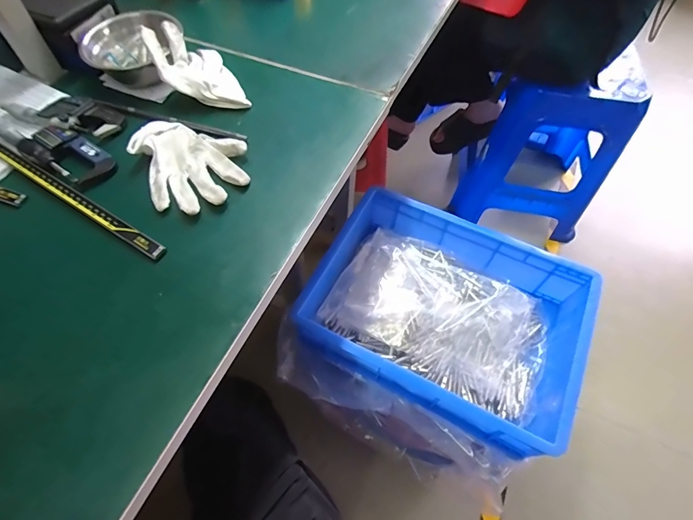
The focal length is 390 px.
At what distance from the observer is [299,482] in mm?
464

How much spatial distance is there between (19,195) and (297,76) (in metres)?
0.362

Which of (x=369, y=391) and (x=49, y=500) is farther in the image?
(x=369, y=391)

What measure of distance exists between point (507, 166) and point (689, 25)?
1444 mm

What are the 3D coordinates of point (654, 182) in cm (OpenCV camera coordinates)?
(106.3, -27.0, 142.4)

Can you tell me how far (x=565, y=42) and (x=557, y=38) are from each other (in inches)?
0.84

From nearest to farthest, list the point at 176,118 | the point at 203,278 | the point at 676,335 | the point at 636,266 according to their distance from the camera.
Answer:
the point at 203,278 → the point at 176,118 → the point at 676,335 → the point at 636,266

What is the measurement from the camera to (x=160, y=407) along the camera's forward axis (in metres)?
0.304

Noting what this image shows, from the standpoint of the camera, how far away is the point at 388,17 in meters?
0.629

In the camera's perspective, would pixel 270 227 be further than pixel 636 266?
No

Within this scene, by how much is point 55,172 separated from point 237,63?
0.277m

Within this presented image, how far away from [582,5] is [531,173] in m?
0.691

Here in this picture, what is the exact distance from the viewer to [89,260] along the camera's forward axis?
38.4cm

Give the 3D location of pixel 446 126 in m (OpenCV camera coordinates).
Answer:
(0.306, -0.413, 1.231)

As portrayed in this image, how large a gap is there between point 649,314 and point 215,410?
113.5 centimetres

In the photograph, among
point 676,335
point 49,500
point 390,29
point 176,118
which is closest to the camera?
point 49,500

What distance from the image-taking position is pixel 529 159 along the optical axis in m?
1.435

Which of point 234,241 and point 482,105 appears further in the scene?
point 482,105

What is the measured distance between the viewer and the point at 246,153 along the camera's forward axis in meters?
0.451

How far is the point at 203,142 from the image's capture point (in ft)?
1.441

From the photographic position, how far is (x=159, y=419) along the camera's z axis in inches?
11.74

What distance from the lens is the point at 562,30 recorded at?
2.791 feet

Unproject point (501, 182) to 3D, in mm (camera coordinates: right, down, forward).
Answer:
(443, -225, 1160)
